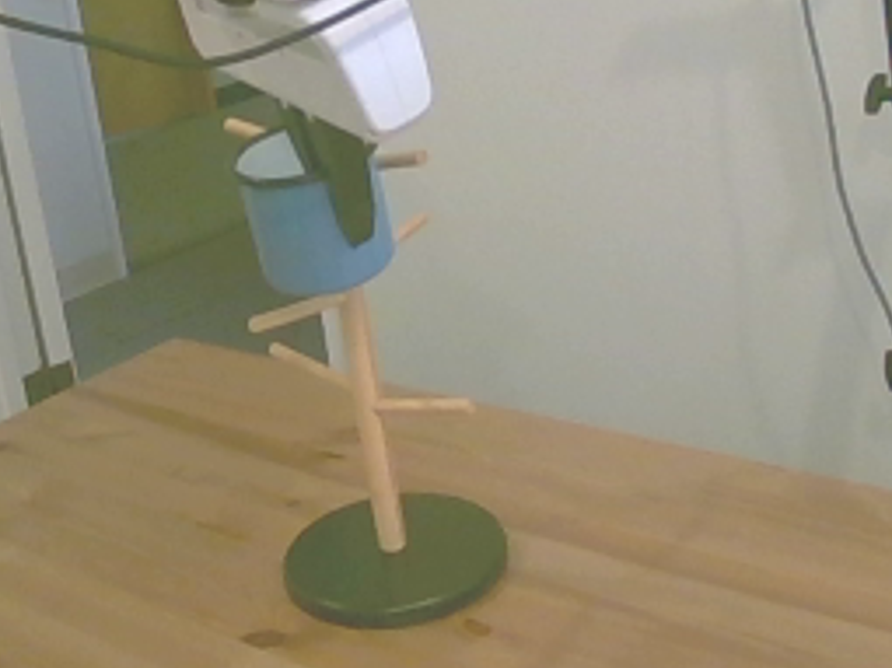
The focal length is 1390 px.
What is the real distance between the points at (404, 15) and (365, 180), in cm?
14.1
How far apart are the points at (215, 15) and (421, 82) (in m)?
0.154
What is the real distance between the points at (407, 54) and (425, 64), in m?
0.012
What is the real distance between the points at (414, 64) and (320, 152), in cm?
11.2
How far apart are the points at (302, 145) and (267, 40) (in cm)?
7.5
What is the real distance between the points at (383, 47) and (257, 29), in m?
0.099
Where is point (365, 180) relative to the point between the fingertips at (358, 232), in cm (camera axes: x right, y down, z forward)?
0.4, -3.0, -2.4
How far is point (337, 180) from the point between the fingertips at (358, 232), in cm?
4.8
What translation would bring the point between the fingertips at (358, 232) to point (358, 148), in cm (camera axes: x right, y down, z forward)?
0.1, -4.7, -3.7
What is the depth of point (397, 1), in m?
0.642
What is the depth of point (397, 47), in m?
0.644
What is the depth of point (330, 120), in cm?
72.6
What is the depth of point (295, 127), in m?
0.756
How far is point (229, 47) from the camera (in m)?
0.758
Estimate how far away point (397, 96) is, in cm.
64.9
